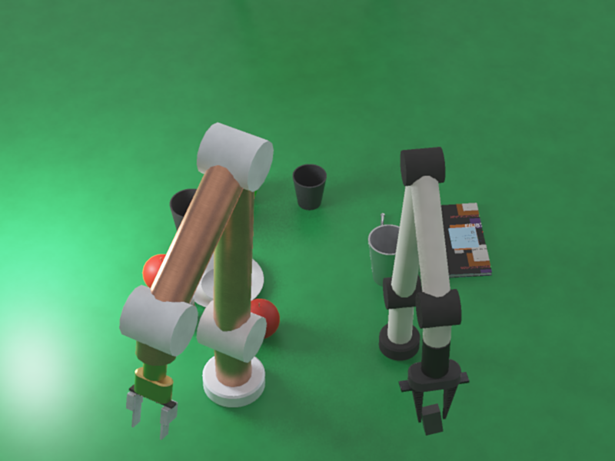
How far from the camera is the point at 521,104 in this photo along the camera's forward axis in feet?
12.51

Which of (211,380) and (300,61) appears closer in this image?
(211,380)

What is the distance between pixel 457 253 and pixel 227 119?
668 millimetres

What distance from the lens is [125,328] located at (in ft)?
9.08

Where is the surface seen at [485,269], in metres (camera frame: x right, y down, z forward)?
(0.376, 0.082, 3.431)

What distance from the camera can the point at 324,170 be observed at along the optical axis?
3540 millimetres

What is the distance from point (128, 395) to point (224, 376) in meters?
0.33

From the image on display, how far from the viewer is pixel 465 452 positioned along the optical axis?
3.11m

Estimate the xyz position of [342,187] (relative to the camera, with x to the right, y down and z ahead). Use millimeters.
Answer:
(78, -95, 3617)

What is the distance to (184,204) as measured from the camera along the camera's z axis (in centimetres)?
349.3

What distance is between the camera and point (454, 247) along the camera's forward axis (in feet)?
11.41

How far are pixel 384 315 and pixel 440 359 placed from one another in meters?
0.53

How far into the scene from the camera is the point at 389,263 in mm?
3342

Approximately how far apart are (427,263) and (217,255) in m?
0.41

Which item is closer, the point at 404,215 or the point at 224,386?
the point at 404,215

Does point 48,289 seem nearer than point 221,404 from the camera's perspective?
No

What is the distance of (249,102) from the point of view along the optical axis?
3.82m
